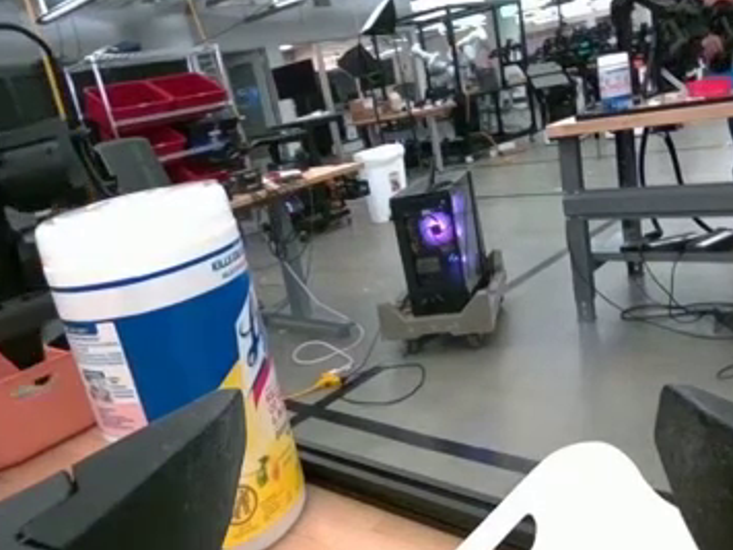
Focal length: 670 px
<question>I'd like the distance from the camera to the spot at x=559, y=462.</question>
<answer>Around 30 centimeters.</answer>
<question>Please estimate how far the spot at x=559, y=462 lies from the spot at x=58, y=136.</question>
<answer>Around 49 centimeters.</answer>
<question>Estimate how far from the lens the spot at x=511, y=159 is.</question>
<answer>Around 460 centimeters.</answer>
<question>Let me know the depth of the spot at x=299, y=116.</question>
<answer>Around 376 centimeters.</answer>
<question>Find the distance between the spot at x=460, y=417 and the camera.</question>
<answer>Around 190 centimeters.</answer>
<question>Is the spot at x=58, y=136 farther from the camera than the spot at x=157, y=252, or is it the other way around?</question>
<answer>The spot at x=58, y=136.</answer>
